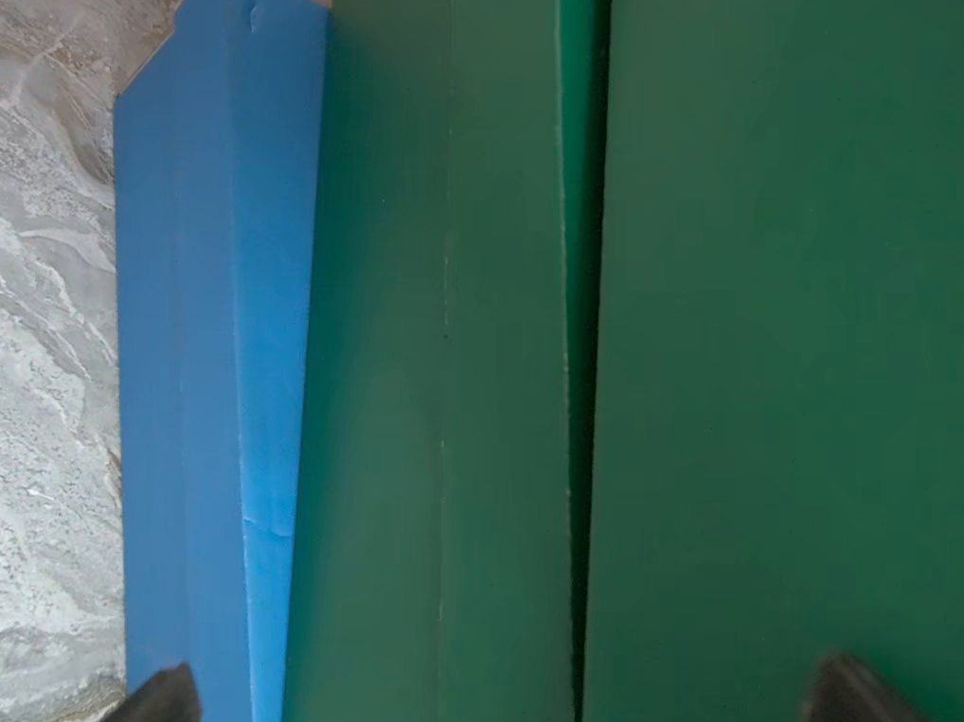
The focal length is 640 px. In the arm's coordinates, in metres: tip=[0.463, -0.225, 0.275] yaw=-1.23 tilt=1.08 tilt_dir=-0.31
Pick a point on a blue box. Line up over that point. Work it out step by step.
Blue box: pixel (214, 384)
Going straight down, the gripper lands at: (30, 598)
Error right in the image ≈ 0.016 m
Error up in the image ≈ 0.069 m
Image right, in the arm's axes = (cos(yaw), sin(yaw)) = (cos(-1.23), sin(-1.23)) = (0.334, -0.942)
Image up, in the arm's axes = (-sin(yaw), cos(yaw)) = (0.942, 0.334)
Move = error right × image right + error up × image up = 0.016 × (0.334, -0.942) + 0.069 × (0.942, 0.334) = (0.070, 0.008) m
New position = tip + move = (0.463, -0.225) + (0.070, 0.008) = (0.533, -0.217) m
Length of the move = √(0.070² + 0.008²) = 0.070 m
Lined up before the move (within 0.02 m)? 0.070 ≥ 0.02, so no
